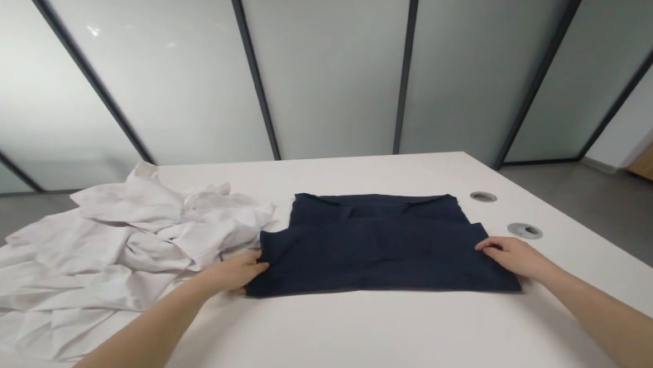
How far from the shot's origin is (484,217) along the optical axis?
57.8cm

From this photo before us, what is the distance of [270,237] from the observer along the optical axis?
1.770 ft

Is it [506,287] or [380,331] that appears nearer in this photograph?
[380,331]

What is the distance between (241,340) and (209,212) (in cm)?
31.9

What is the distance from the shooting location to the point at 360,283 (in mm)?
405

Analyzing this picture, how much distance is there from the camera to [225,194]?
2.097 ft

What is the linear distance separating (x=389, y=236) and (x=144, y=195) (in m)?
0.489

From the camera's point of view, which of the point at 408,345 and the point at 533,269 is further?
the point at 533,269

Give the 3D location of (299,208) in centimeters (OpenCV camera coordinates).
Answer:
(-6.6, 8.5, 66.0)

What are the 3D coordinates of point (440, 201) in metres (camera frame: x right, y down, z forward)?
(0.296, 0.062, 0.639)

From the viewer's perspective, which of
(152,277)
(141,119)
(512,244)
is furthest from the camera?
(141,119)

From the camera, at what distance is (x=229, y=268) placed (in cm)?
37.1

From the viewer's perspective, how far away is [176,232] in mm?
443

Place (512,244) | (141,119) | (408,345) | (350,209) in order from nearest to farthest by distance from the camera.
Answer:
(408,345) → (512,244) → (350,209) → (141,119)

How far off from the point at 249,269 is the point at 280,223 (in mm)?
223

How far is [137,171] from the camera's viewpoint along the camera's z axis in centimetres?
56.9

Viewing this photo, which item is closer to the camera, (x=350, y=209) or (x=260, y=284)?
(x=260, y=284)

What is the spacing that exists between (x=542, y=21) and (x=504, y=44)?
0.236 meters

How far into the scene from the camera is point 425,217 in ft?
1.886

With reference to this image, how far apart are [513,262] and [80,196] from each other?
2.592 feet

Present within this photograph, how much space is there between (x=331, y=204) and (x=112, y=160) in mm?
2296

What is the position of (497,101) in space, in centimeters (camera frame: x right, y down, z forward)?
(124.3, -78.3, 185.1)

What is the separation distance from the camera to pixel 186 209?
1.701 feet
